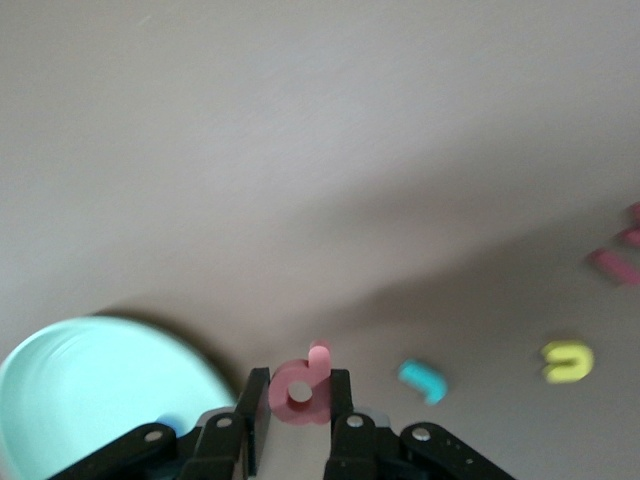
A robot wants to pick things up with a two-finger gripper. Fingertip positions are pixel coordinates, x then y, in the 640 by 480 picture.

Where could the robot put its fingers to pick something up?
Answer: [[396, 400], [457, 354]]

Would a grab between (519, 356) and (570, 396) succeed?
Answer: No

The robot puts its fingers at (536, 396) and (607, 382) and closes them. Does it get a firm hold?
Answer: No

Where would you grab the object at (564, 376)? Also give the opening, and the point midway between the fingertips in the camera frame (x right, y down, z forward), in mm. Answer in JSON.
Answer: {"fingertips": [[538, 338], [590, 378]], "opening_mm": 43, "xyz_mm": [155, 73, 246]}

